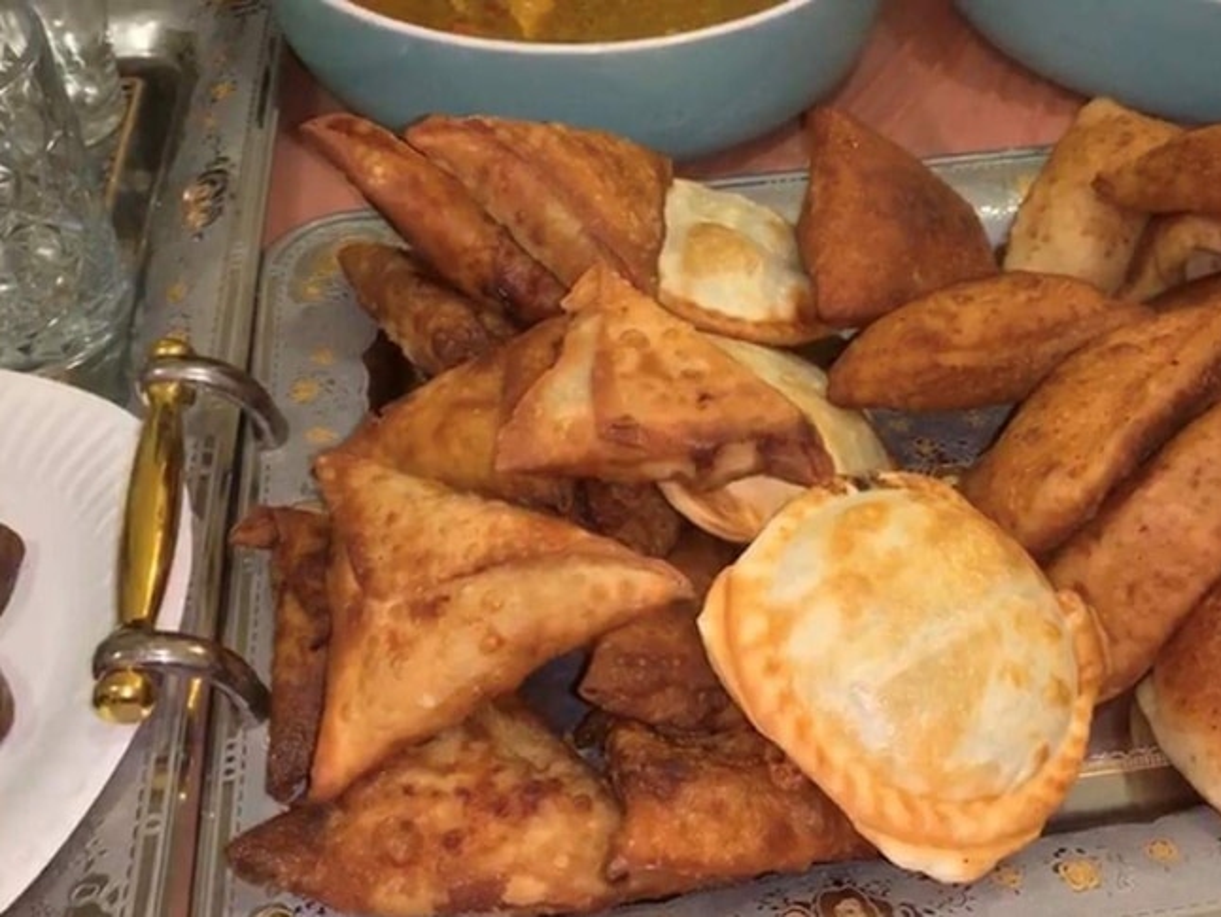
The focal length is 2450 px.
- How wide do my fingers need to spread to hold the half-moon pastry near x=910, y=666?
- 7.7 cm wide.
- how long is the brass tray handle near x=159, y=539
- Approximately 10.1 cm.
